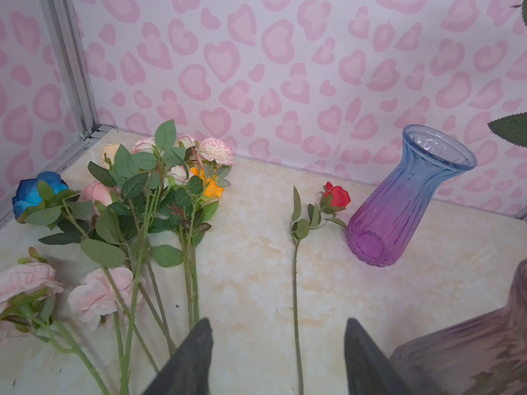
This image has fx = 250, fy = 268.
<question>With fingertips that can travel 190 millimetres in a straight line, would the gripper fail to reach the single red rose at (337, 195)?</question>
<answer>Yes</answer>
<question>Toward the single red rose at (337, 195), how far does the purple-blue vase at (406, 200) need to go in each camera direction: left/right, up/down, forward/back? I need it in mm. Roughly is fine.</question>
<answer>left by 70; up by 4; forward by 134</answer>
